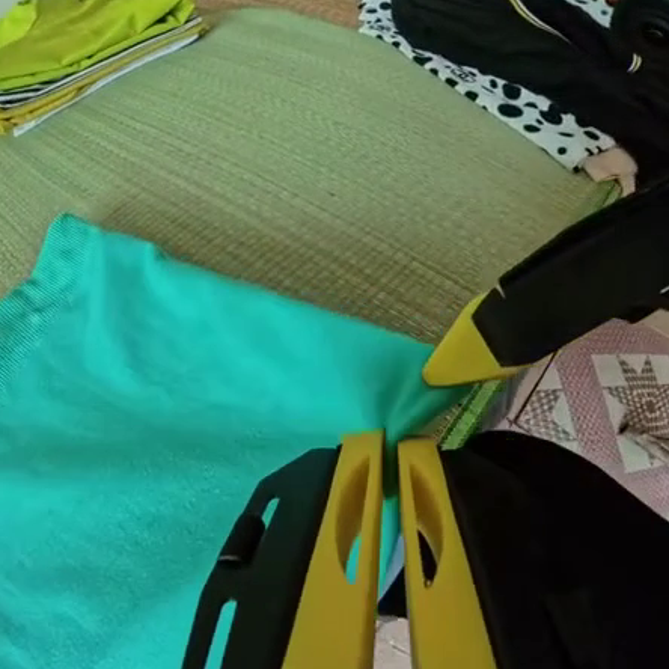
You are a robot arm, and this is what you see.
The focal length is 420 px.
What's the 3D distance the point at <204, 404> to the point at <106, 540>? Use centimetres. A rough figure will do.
9 cm
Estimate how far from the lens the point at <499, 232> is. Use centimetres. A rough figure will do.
It's roughly 32 cm from the lens.
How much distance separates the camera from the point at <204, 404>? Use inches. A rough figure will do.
Around 9 in.
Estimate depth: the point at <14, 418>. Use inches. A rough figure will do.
9 in from the camera.
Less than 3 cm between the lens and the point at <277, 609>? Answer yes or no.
no
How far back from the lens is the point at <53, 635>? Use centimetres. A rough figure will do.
About 15 cm.
